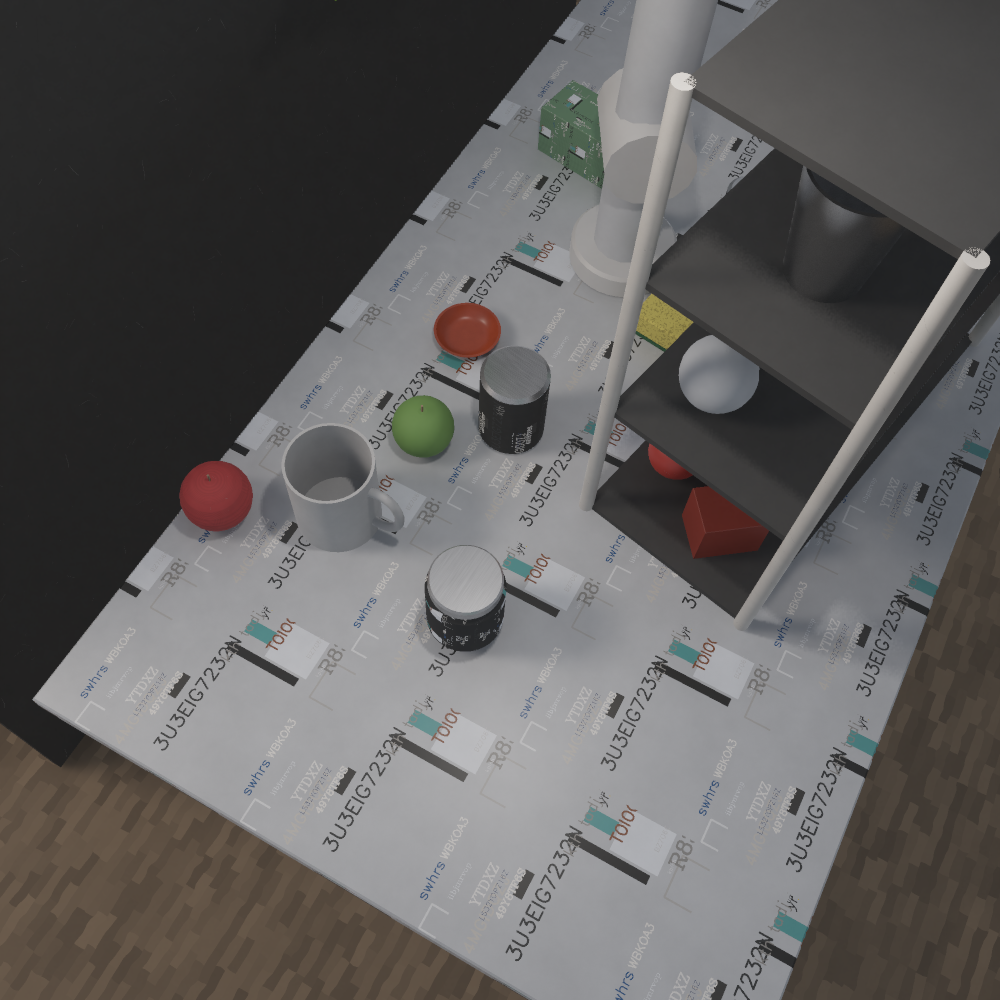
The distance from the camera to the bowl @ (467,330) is 126.8 centimeters.
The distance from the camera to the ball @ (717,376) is 94.1 centimeters.
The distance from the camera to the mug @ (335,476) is 116.8 centimeters.
